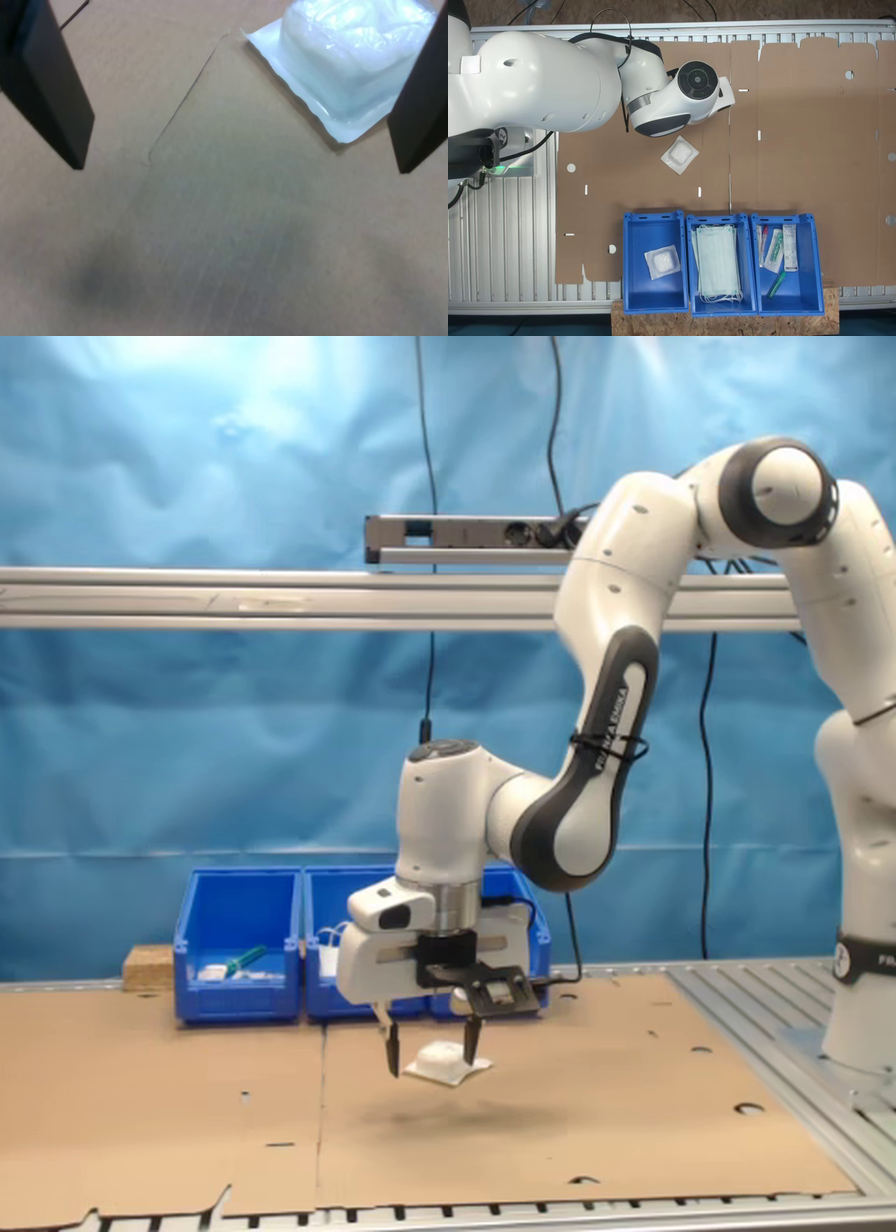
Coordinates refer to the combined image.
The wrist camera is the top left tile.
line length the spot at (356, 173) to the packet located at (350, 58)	4 centimeters.
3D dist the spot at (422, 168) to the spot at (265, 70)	8 centimeters.
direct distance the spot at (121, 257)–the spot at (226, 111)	7 centimeters.
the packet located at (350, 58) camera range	16 centimeters.
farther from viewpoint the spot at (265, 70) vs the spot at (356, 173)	The spot at (265, 70).
